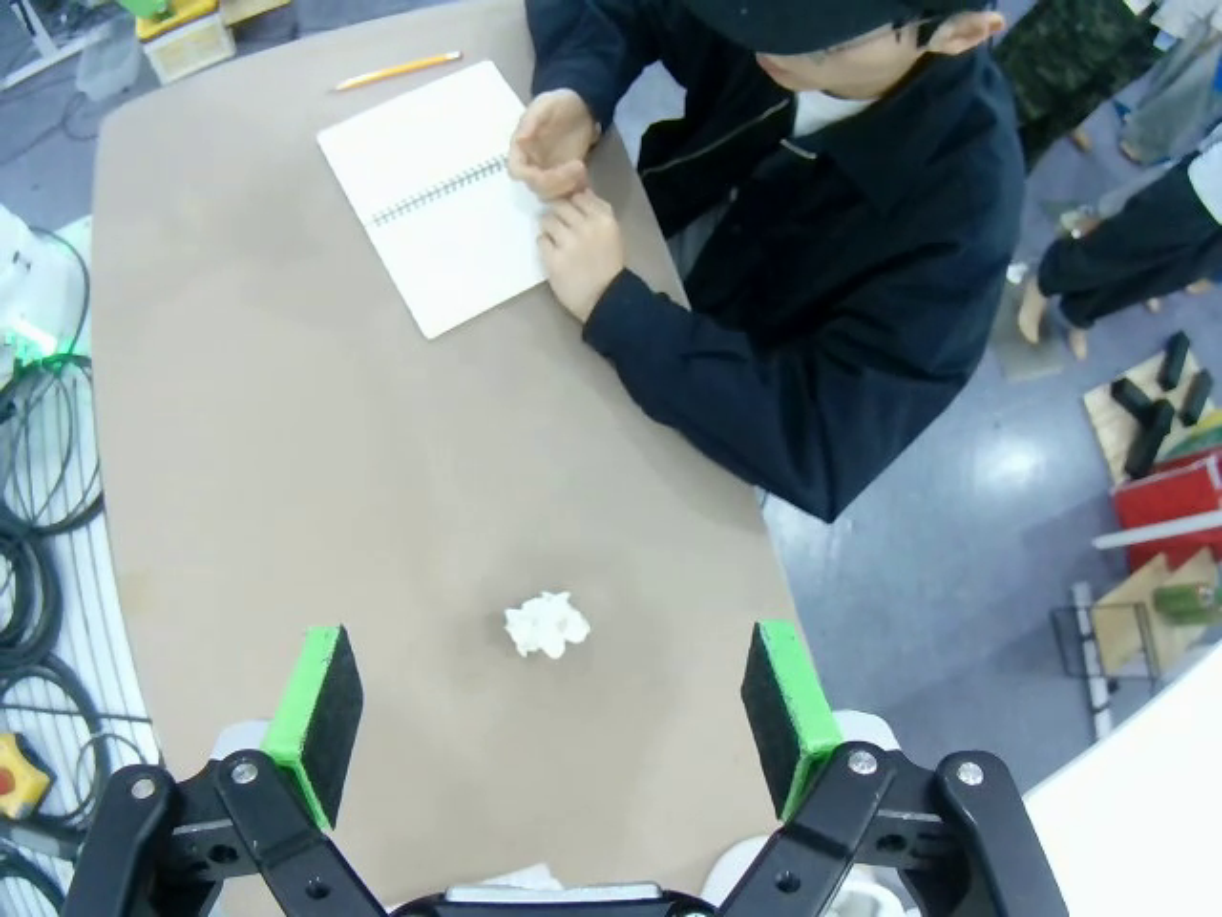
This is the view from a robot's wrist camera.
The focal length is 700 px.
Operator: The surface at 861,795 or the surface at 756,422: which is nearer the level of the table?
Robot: The surface at 756,422
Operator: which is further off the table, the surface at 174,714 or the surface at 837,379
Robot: The surface at 837,379
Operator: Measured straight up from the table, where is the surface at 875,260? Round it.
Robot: 6 in
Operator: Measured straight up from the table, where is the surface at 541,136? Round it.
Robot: 4 in
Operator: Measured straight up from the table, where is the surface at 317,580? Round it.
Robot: 0 in
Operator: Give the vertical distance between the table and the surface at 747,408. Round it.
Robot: 3 in
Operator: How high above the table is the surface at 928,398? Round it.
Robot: 5 in
